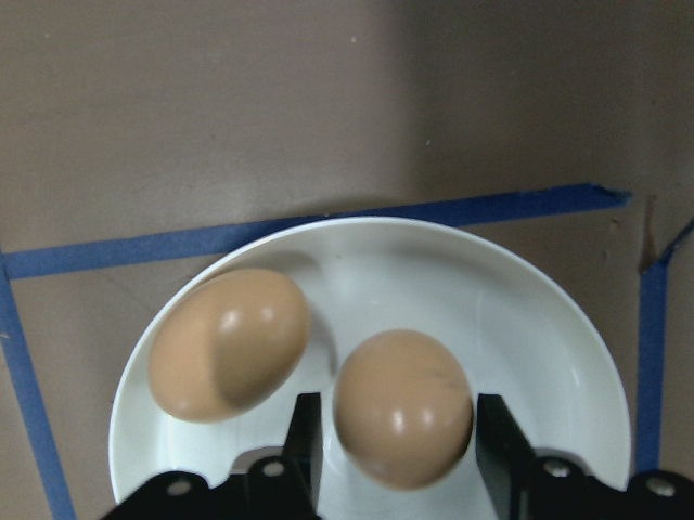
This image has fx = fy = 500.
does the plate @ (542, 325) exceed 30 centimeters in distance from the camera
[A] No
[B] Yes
A
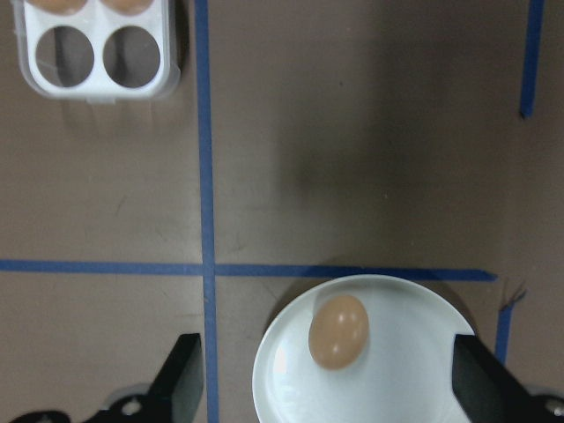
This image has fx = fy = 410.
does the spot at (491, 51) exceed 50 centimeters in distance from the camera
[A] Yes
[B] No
B
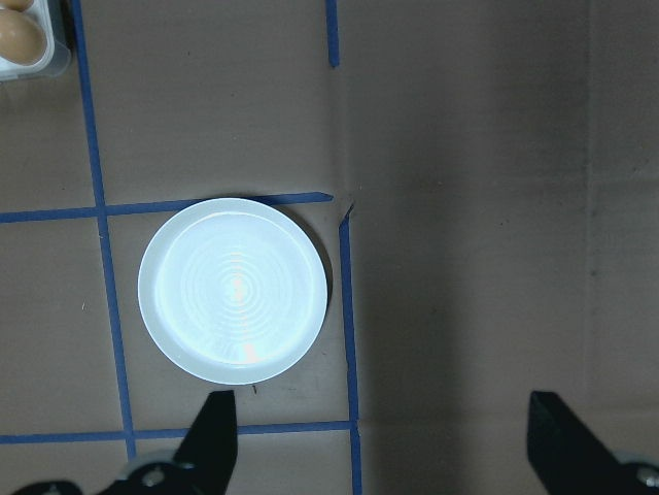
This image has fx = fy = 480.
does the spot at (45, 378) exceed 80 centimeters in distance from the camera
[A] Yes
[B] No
B
